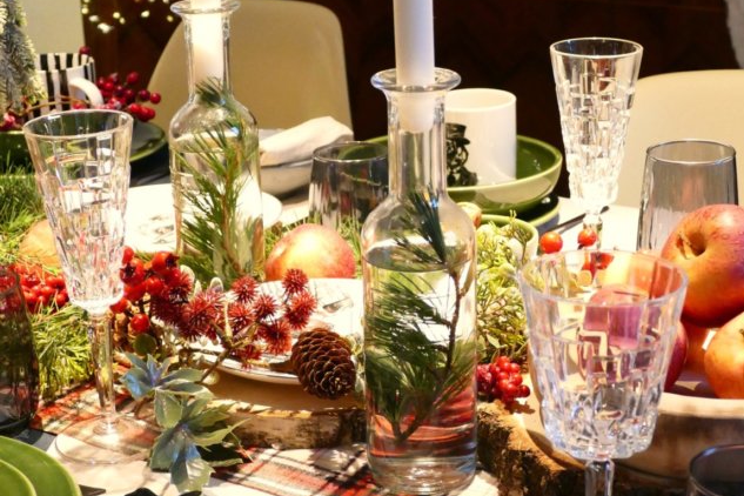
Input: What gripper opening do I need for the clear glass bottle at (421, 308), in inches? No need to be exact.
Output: 3
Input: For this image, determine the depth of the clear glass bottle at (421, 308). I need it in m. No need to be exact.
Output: 1.32
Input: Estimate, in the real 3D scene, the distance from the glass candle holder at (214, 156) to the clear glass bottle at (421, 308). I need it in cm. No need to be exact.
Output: 29
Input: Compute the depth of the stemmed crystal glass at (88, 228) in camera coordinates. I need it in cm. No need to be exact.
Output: 139
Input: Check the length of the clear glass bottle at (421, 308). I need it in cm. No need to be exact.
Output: 25
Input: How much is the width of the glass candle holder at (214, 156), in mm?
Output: 62
